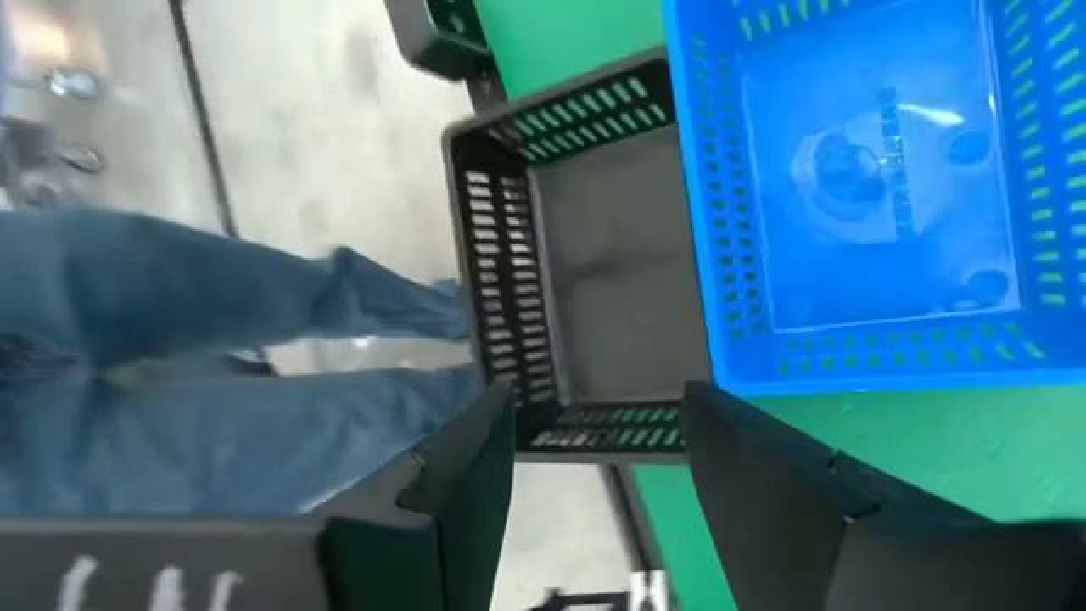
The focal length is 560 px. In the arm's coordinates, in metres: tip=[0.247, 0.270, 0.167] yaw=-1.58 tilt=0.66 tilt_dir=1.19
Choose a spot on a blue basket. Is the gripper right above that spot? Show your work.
Blue basket: pixel (884, 116)
Where the gripper would land: (791, 312)
Error right in the image ~ 0.029 m
Error up in the image ~ 0.080 m
Image right, in the arm's axes = (cos(yaw), sin(yaw)) = (cos(-1.58), sin(-1.58)) = (-0.009, -1.000)
Image up, in the arm's axes = (-sin(yaw), cos(yaw)) = (1.000, -0.009)
Move = error right * image right + error up * image up = 0.029 * (-0.009, -1.000) + 0.080 * (1.000, -0.009) = (0.080, -0.030) m
Target = tip + move = (0.247, 0.270) + (0.080, -0.030) = (0.327, 0.240) m
Distance to move = sqrt(0.080**2 + (-0.030)**2) = 0.085 m
Lined up (within 0.02 m)? 0.085 >= 0.02, so no
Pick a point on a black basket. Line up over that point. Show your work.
Black basket: pixel (564, 162)
Where the gripper would land: (791, 312)
Error right in the image ~ -0.117 m
Error up in the image ~ 0.072 m
Image right, in the arm's axes = (cos(yaw), sin(yaw)) = (cos(-1.58), sin(-1.58)) = (-0.009, -1.000)
Image up, in the arm's axes = (-sin(yaw), cos(yaw)) = (1.000, -0.009)
Move = error right * image right + error up * image up = -0.117 * (-0.009, -1.000) + 0.072 * (1.000, -0.009) = (0.073, 0.116) m
Target = tip + move = (0.247, 0.270) + (0.073, 0.116) = (0.320, 0.386) m
Distance to move = sqrt(0.073**2 + 0.116**2) = 0.137 m
Already lined up (within 0.02 m)? 0.137 >= 0.02, so no
